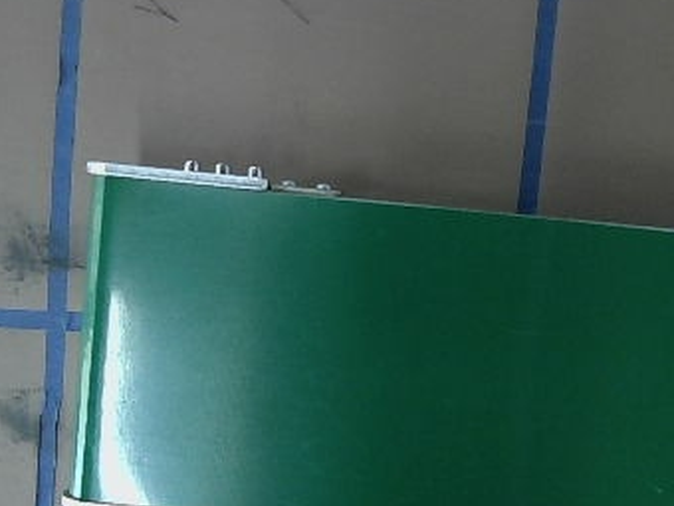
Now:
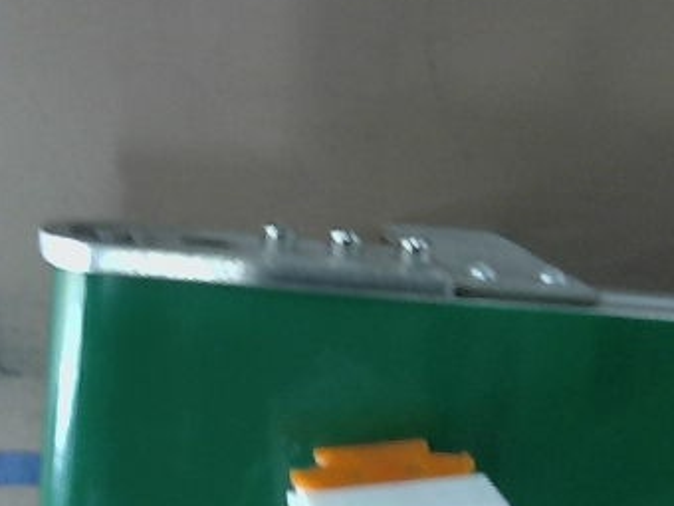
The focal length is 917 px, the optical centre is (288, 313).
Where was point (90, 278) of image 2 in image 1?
[106, 178]
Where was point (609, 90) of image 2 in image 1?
[393, 114]
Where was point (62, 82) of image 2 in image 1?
[111, 116]
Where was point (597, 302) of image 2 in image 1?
[344, 195]
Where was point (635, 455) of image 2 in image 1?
[372, 274]
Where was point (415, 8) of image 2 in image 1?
[286, 75]
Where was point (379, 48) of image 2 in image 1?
[268, 96]
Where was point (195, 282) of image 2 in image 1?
[152, 181]
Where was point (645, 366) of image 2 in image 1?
[371, 226]
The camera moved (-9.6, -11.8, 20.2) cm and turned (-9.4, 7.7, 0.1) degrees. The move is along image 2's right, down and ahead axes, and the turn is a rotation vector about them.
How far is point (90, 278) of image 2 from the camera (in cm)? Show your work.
Match in image 1: (106, 178)
Lens distortion: small
Without the rotation = (106, 178) rotated by (9.4, -7.7, -0.1) degrees = (-37, 11)
Disparity in y = 11 - 278 = -267 px
Pixels from centre = 11 - 313 = -302 px
Depth = (focal length × move down - pixels from centre × move ahead) / disparity = (917 × (-11.8) - (-302) × 20.2) / (-267) = (-10820.6 - (-6100.4)) / (-267) = -4720.2 / (-267) = 17.7 cm
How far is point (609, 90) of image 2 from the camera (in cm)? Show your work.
Match in image 1: (393, 114)
Lens distortion: small
Without the rotation = (393, 114) rotated by (9.4, -7.7, -0.1) degrees = (271, -49)
Disparity in x = 271 - 609 = -338 px
Pixels from centre = 271 - 288 = -17 px
Depth = (focal length × move right - pixels from centre × move ahead) / disparity = (917 × (-9.6) - (-17) × 20.2) / (-338) = (-8803.2 - (-343.4)) / (-338) = -8459.8 / (-338) = 25.0 cm
